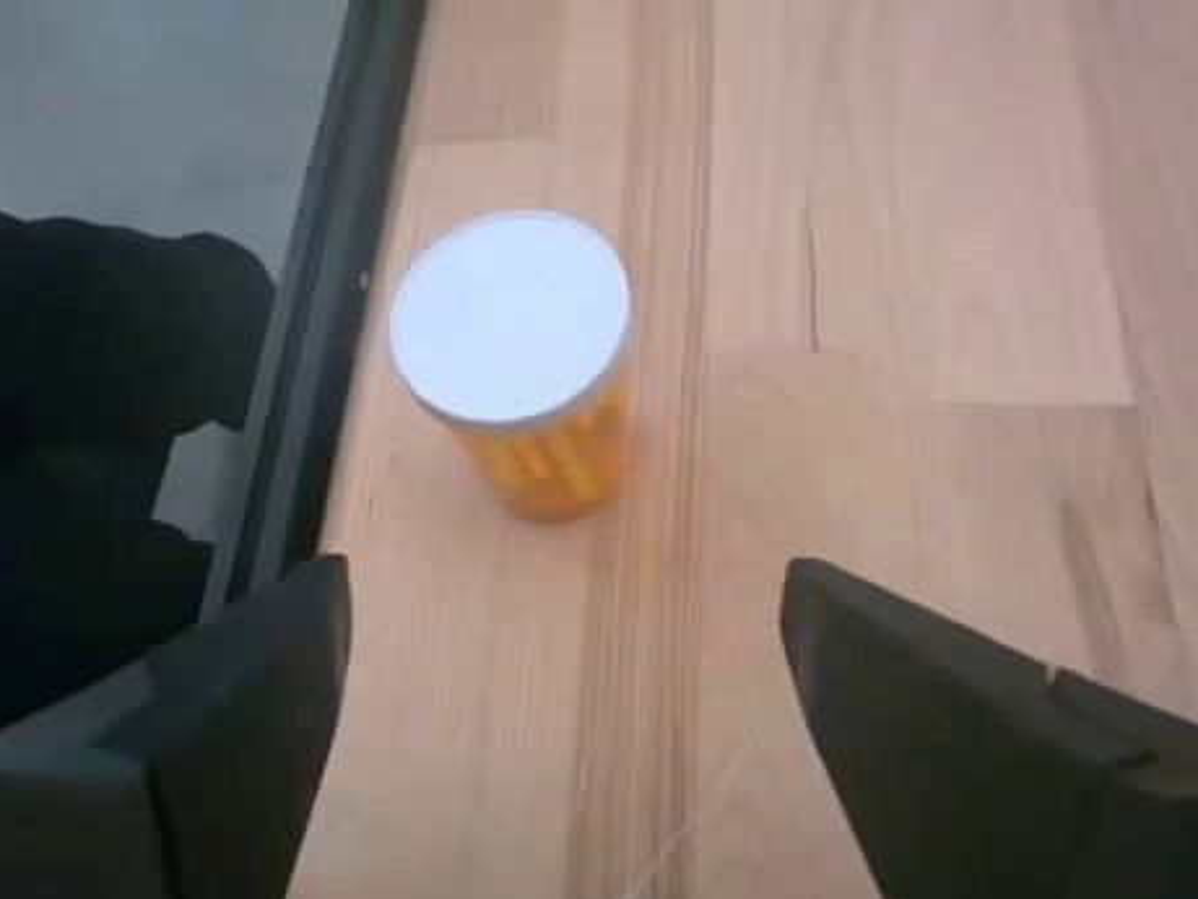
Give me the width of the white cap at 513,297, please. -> 4.6 centimetres.
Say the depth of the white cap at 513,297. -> 16.2 centimetres.
